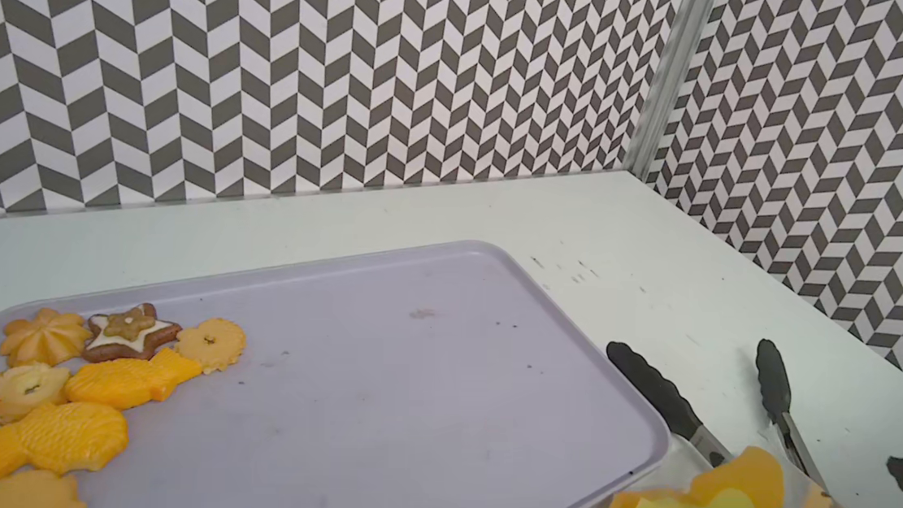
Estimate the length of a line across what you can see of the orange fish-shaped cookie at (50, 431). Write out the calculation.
Physical span ≈ 3.5 cm
Endpoints: (48, 404), (55, 472)
Span in the image = sqrt((55 - 48)^2 + (472 - 404)^2) = 68 px
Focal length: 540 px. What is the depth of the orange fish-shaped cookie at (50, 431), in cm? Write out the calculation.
Distance = focal length * physical span / span in the image = 540 * 3.5 / 68 = 27.8 cm
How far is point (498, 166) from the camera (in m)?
0.749
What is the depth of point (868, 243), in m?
0.660
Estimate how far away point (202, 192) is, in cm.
53.1
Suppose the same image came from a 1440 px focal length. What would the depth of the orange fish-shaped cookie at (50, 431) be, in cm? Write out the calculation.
Distance = focal length * physical span / span in the image = 1440 * 3.5 / 68 = 74.1 cm
